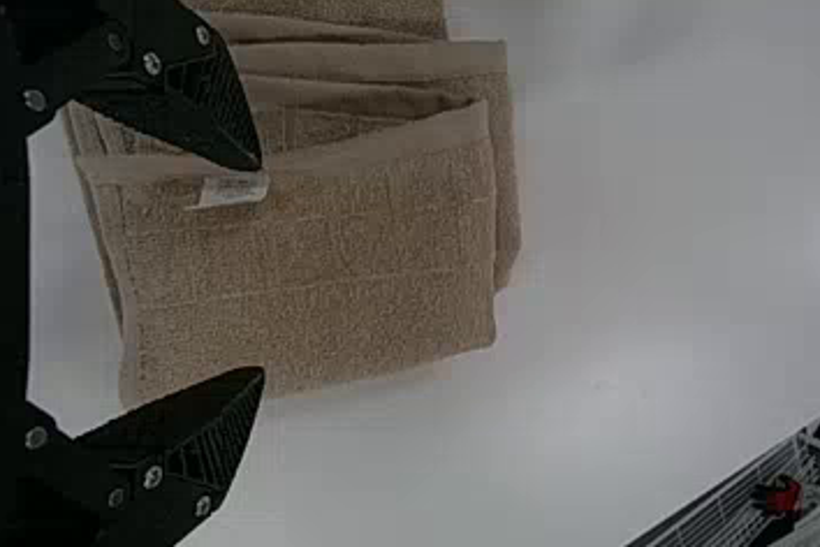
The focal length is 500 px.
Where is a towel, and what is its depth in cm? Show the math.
Pixel: (334, 258)
Endpoints: (89, 204), (511, 170)
Apparent size = √((511 - 89)² + (204 - 170)²) = 423 px
Actual size ≈ 19.8 cm
Depth = focal length × actual size / apparent size = 500 × 19.8 / 423 = 23.4 cm
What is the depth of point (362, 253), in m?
0.245
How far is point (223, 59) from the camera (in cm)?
15.6
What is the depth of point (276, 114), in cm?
23.1
